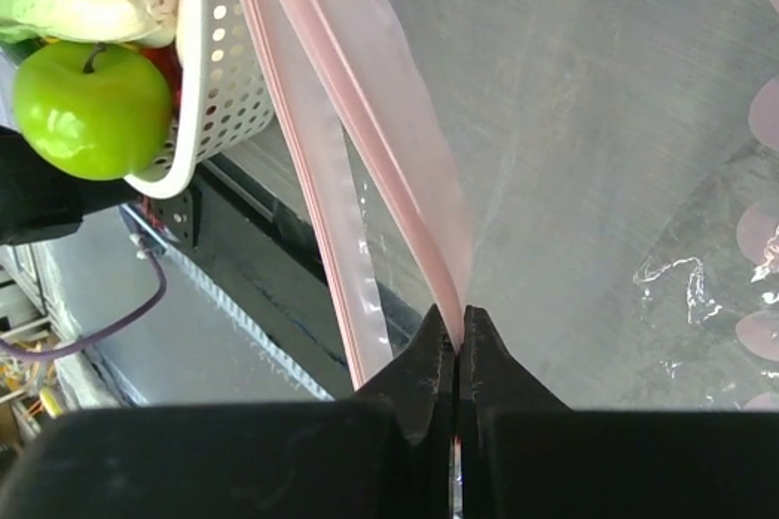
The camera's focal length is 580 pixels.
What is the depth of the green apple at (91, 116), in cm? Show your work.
Real size: about 7.6 cm
Edges: (86, 178), (97, 45)
Size in the image = sqrt((97 - 86)^2 + (178 - 45)^2) = 133 px
Depth = focal length * real size / size in the image = 580 * 7.6 / 133 = 33.1 cm
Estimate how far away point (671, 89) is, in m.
0.24
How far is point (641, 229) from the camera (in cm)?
26.7
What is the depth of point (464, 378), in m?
0.10
